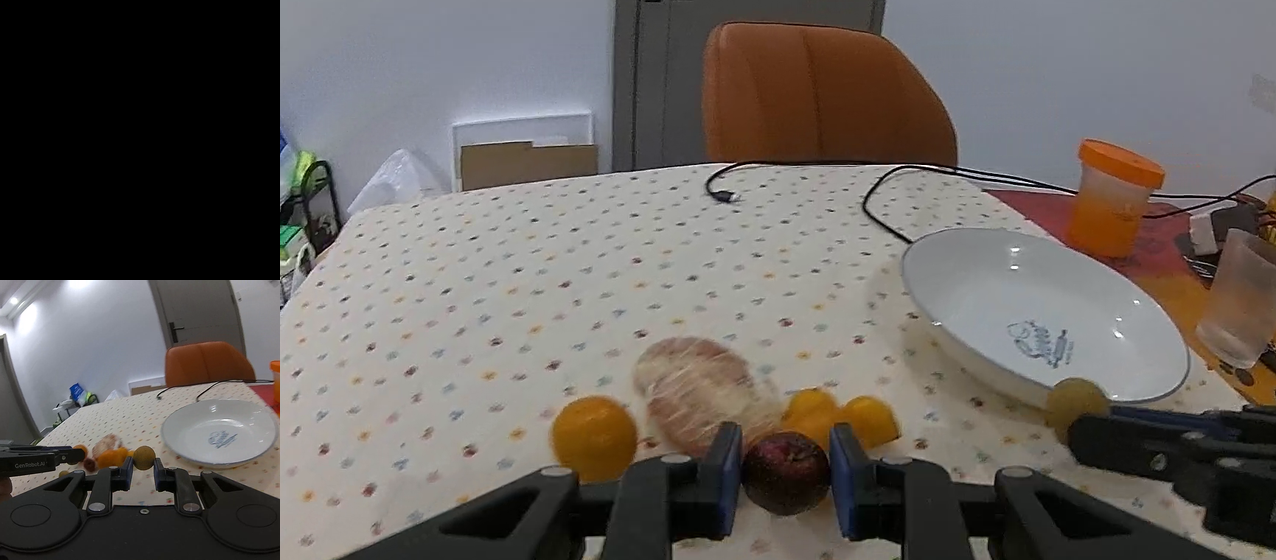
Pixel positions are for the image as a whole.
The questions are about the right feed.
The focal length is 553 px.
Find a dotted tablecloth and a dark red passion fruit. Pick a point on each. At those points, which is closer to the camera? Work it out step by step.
Dotted tablecloth: at (499, 285), depth ≈ 34.3 cm
Dark red passion fruit: at (786, 472), depth ≈ 12.9 cm
Depths: 12.9 < 34.3
Answer: dark red passion fruit
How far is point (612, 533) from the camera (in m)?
0.074
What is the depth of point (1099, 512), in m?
0.076
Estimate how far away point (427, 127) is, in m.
1.363
